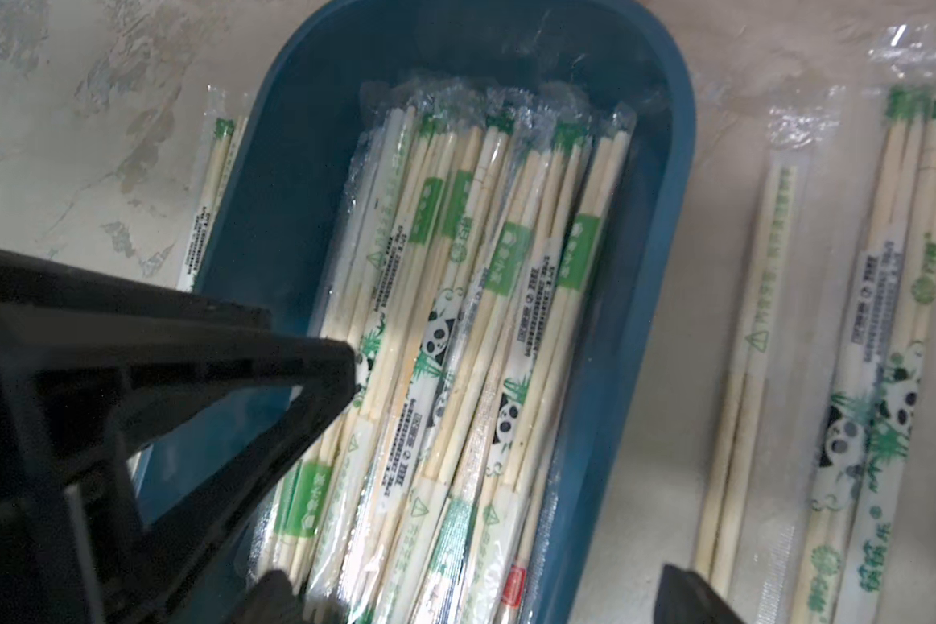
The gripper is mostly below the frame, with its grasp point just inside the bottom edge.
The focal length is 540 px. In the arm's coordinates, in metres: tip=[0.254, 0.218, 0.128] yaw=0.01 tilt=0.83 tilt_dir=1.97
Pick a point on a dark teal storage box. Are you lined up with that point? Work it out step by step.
Dark teal storage box: pixel (513, 30)
Spot straight below the gripper: (554, 574)
Error right in the picture ≈ -0.010 m
Error up in the picture ≈ 0.161 m
Picture right, in the arm's axes = (cos(yaw), sin(yaw)) = (cos(0.01), sin(0.01)) = (1.000, 0.010)
Picture up, in the arm's axes = (-sin(yaw), cos(yaw)) = (-0.010, 1.000)
Move = error right × picture right + error up × picture up = -0.010 × (1.000, 0.010) + 0.161 × (-0.010, 1.000) = (-0.012, 0.161) m
Target = tip + move = (0.254, 0.218) + (-0.012, 0.161) = (0.242, 0.379) m
Length of the move = √((-0.012)² + 0.161²) = 0.161 m
Lined up (within 0.02 m)? 0.161 ≥ 0.02, so no
